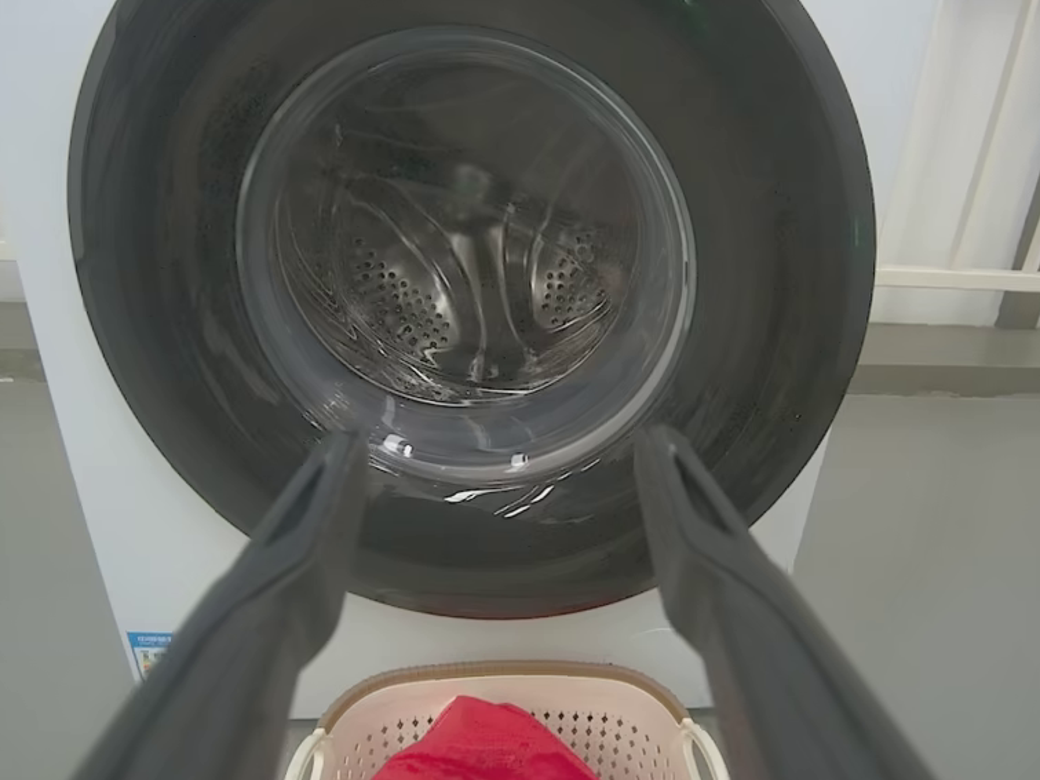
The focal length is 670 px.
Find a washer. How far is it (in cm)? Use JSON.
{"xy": [446, 108], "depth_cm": 43.6}
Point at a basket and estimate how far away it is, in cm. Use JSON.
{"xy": [617, 718], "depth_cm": 55.8}
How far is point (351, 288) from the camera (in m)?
0.510
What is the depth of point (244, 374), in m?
0.466
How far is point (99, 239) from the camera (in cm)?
39.8
